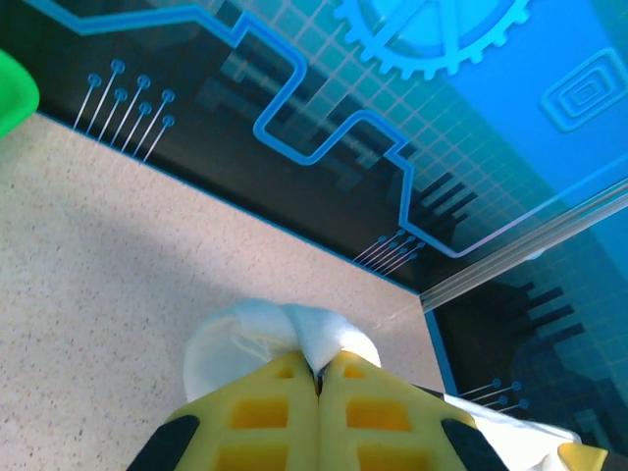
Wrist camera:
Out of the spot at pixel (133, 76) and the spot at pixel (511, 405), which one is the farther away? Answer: the spot at pixel (511, 405)
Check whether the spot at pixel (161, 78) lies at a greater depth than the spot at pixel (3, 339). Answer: yes
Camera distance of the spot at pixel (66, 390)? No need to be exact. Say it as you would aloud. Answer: three hundred ninety millimetres
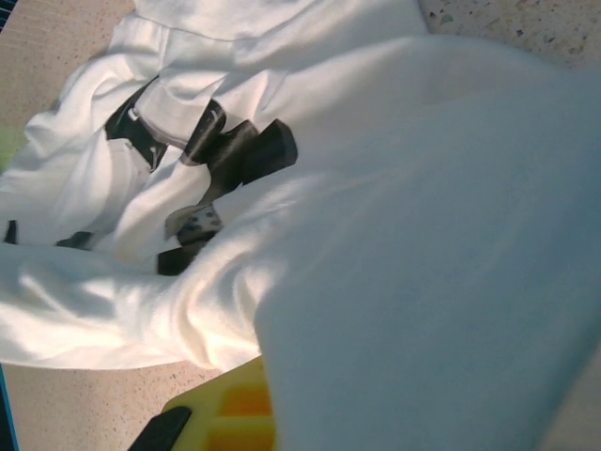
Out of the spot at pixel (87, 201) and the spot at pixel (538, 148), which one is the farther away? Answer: the spot at pixel (87, 201)
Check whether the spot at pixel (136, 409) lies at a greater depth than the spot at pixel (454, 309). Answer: yes
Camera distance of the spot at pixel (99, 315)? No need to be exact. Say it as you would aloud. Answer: two hundred fifty-five millimetres
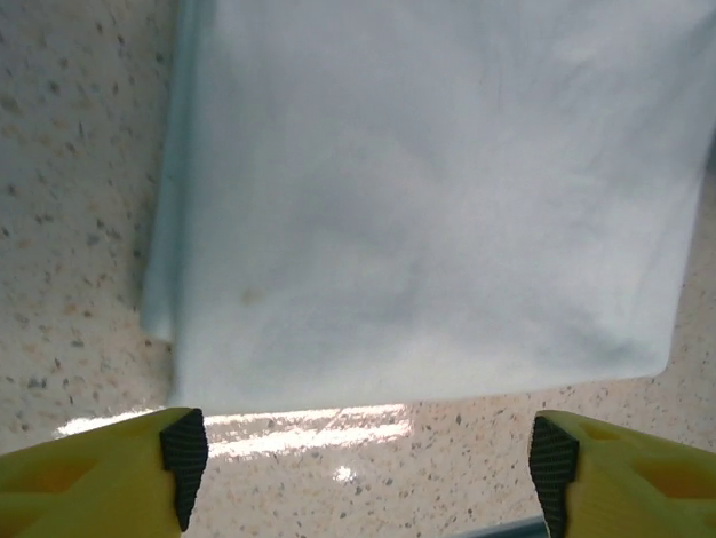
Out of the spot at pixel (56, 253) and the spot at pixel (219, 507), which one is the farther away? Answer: the spot at pixel (219, 507)
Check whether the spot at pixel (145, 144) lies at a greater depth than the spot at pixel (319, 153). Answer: no
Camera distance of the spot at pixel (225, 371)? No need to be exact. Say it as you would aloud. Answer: one hundred seventy-seven millimetres
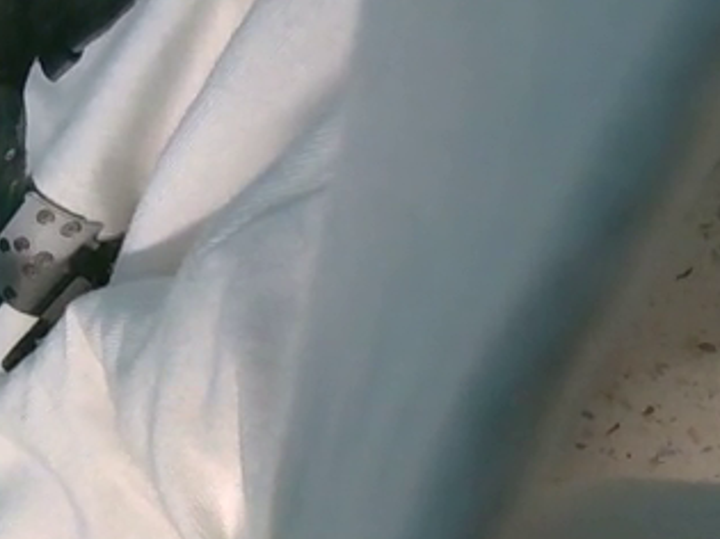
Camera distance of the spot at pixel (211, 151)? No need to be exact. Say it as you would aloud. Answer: one hundred fifty-six millimetres
